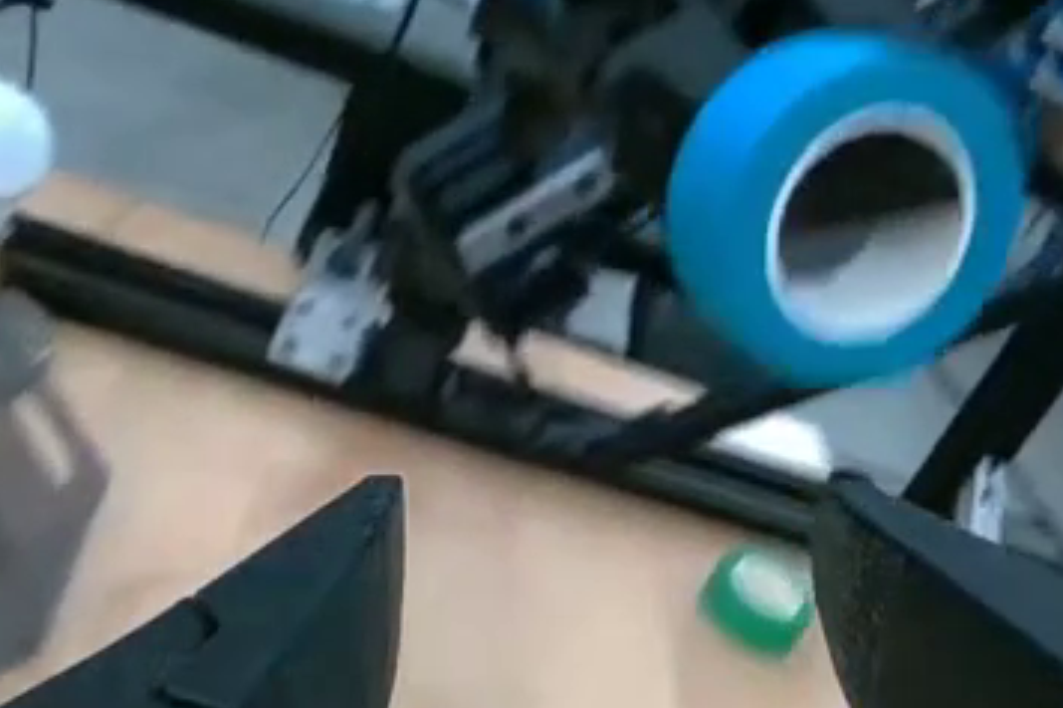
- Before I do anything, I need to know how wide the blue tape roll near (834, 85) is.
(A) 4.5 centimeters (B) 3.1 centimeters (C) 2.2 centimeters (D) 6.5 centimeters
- D
